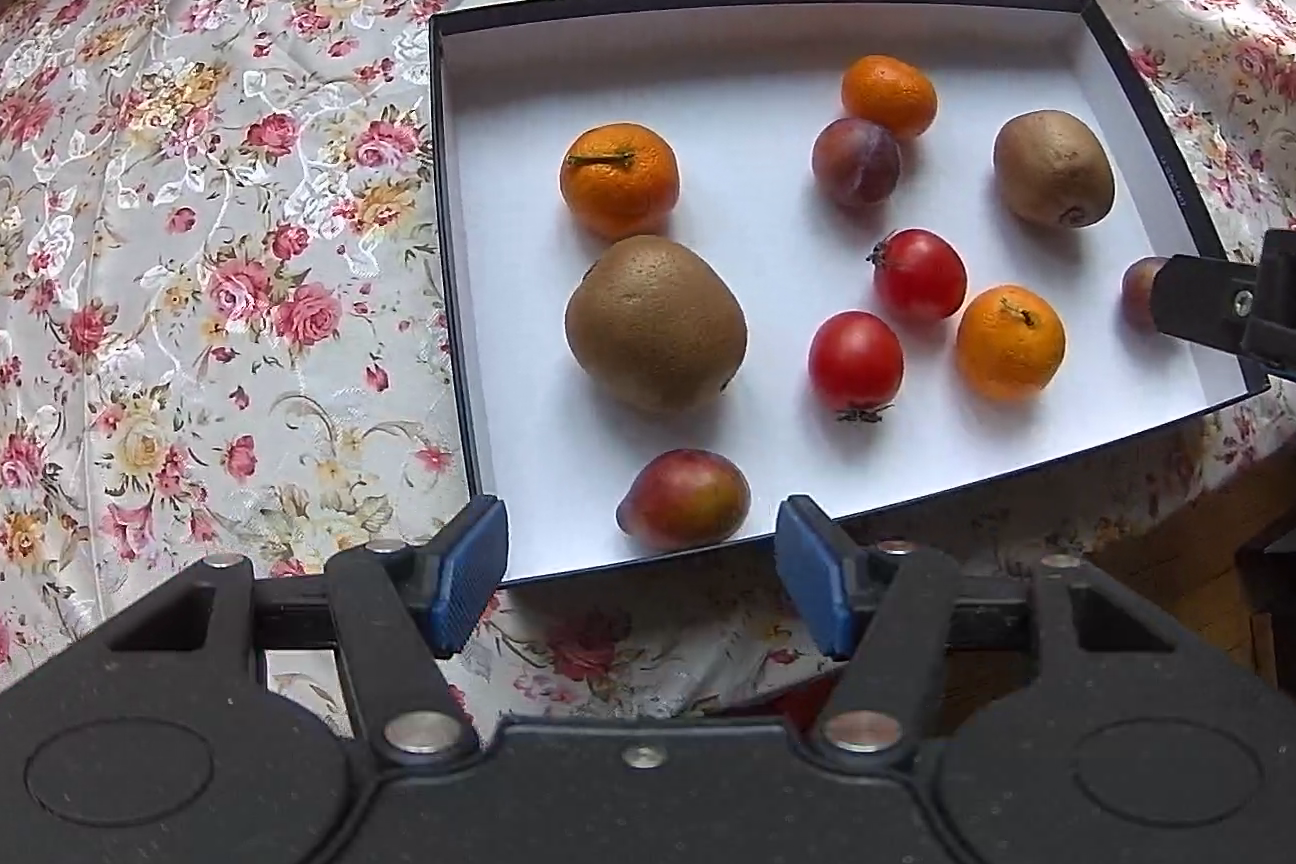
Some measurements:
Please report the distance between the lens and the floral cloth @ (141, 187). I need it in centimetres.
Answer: 28.0 cm
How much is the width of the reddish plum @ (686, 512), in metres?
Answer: 0.034 m
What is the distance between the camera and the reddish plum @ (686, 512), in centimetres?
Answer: 21.9 cm
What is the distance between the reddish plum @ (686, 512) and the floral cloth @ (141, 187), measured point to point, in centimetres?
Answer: 27.8 cm
